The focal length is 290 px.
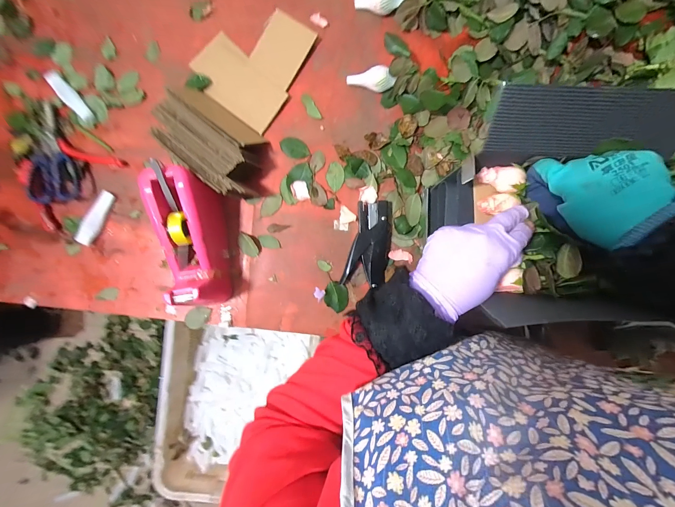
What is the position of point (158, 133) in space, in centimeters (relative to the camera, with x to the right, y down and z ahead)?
(-25.2, -16.9, 41.5)

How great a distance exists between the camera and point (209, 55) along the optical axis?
1.578ft

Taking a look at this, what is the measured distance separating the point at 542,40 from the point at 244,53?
489mm

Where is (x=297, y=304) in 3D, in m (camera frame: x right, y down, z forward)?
(-0.068, 0.087, 0.501)

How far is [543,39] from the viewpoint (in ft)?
1.59

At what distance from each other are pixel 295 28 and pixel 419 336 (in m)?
0.50

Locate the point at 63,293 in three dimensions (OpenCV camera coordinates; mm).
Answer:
(-438, 64, 471)

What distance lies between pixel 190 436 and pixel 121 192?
912 millimetres

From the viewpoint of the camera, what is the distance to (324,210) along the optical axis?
1.623ft

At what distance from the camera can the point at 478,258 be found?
284 mm

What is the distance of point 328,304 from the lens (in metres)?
0.49

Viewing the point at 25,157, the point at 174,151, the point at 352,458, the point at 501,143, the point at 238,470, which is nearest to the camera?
the point at 352,458

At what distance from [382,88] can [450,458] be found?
0.49 m

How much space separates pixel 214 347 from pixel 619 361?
3.677ft

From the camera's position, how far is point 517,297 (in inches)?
13.68

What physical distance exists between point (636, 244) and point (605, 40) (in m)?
0.42

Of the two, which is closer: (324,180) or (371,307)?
(371,307)

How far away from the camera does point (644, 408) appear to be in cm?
18.6

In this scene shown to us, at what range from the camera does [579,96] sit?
27.5 cm

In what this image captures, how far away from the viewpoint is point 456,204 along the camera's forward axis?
1.254 ft

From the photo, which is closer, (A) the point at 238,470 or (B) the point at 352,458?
(B) the point at 352,458

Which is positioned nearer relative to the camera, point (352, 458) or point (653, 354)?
point (352, 458)

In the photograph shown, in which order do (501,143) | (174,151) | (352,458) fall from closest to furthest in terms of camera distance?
(352,458), (501,143), (174,151)
